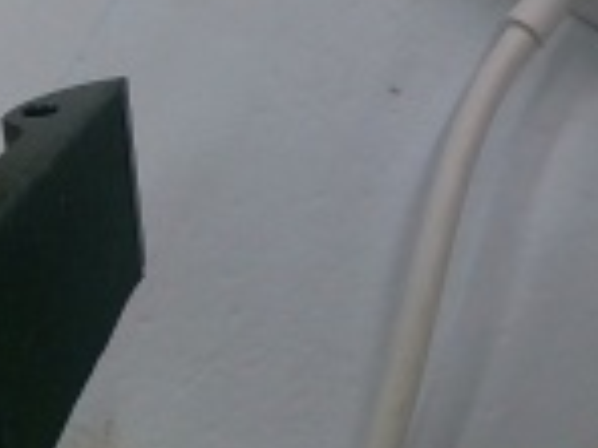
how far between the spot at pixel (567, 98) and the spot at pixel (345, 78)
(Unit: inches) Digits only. 2.0
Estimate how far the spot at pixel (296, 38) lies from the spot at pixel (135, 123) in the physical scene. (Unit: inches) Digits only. 1.7
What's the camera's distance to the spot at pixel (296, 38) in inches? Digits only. 8.2
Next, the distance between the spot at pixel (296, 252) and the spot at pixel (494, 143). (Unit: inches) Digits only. 2.0
